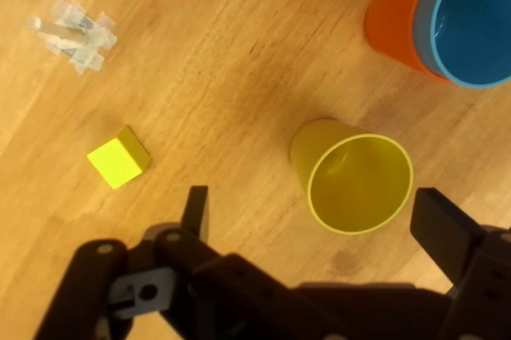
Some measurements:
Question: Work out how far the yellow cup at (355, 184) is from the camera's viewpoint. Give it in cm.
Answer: Close to 32.3 cm.

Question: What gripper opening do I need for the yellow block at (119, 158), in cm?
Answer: Best guess: 4.1 cm.

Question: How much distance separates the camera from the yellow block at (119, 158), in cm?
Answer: It's 29.1 cm away.

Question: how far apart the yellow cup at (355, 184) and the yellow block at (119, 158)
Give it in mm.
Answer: I get 194 mm.

